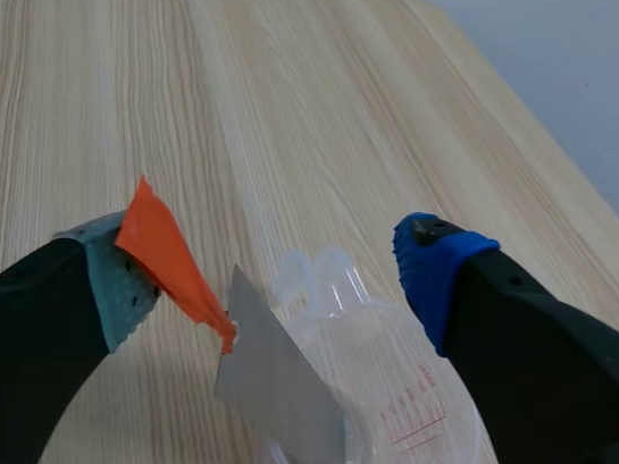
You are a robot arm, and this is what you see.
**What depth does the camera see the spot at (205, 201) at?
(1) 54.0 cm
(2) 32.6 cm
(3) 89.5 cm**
(2) 32.6 cm

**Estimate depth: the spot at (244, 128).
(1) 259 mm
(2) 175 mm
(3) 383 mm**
(3) 383 mm

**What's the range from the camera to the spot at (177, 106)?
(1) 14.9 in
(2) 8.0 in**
(1) 14.9 in

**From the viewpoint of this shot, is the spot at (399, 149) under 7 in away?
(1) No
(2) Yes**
(1) No

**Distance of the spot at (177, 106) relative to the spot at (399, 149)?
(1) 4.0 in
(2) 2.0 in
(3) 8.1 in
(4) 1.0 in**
(3) 8.1 in

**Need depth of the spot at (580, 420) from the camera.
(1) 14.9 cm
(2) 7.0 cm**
(2) 7.0 cm

